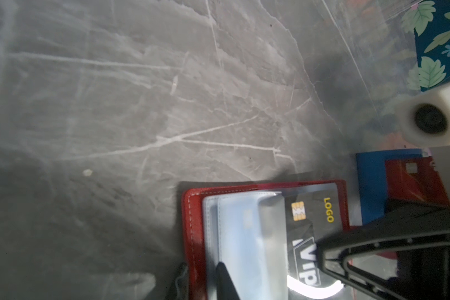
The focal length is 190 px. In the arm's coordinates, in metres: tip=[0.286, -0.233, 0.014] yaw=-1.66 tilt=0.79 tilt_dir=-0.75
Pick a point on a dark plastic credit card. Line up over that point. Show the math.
Dark plastic credit card: pixel (305, 230)
Going straight down, the gripper lands at: (207, 271)
Error right in the image: about 0.069 m
Error up in the image: about 0.013 m
Image right, in the arm's axes = (cos(yaw), sin(yaw)) = (cos(-1.66), sin(-1.66)) = (-0.089, -0.996)
Image up, in the arm's axes = (-sin(yaw), cos(yaw)) = (0.996, -0.089)
Move = error right * image right + error up * image up = 0.069 * (-0.089, -0.996) + 0.013 * (0.996, -0.089) = (0.007, -0.070) m
Target = tip + move = (0.286, -0.233) + (0.007, -0.070) = (0.293, -0.303) m
Distance to move = sqrt(0.007^2 + (-0.070)^2) = 0.070 m
Lined up already (within 0.02 m)? 0.070 >= 0.02, so no
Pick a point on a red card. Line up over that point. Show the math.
Red card: pixel (410, 180)
Going straight down, the gripper lands at: (207, 271)
Error right in the image: about 0.232 m
Error up in the image: about 0.046 m
Image right, in the arm's axes = (cos(yaw), sin(yaw)) = (cos(-1.66), sin(-1.66)) = (-0.089, -0.996)
Image up, in the arm's axes = (-sin(yaw), cos(yaw)) = (0.996, -0.089)
Move = error right * image right + error up * image up = 0.232 * (-0.089, -0.996) + 0.046 * (0.996, -0.089) = (0.025, -0.235) m
Target = tip + move = (0.286, -0.233) + (0.025, -0.235) = (0.311, -0.468) m
Distance to move = sqrt(0.025^2 + (-0.235)^2) = 0.236 m
Lined up already (within 0.02 m)? 0.236 >= 0.02, so no
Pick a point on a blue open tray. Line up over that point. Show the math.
Blue open tray: pixel (369, 186)
Going straight down, the gripper lands at: (207, 271)
Error right in the image: about 0.214 m
Error up in the image: about 0.041 m
Image right, in the arm's axes = (cos(yaw), sin(yaw)) = (cos(-1.66), sin(-1.66)) = (-0.089, -0.996)
Image up, in the arm's axes = (-sin(yaw), cos(yaw)) = (0.996, -0.089)
Move = error right * image right + error up * image up = 0.214 * (-0.089, -0.996) + 0.041 * (0.996, -0.089) = (0.022, -0.217) m
Target = tip + move = (0.286, -0.233) + (0.022, -0.217) = (0.308, -0.450) m
Distance to move = sqrt(0.022^2 + (-0.217)^2) = 0.218 m
Lined up already (within 0.02 m)? 0.218 >= 0.02, so no
